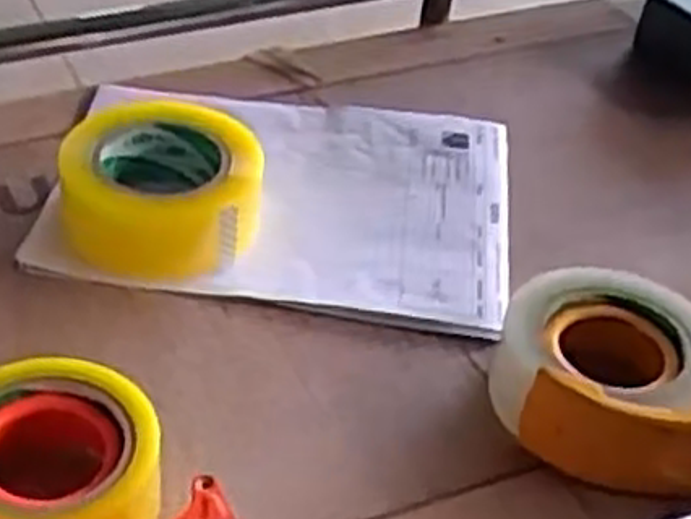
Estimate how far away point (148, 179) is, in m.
0.69
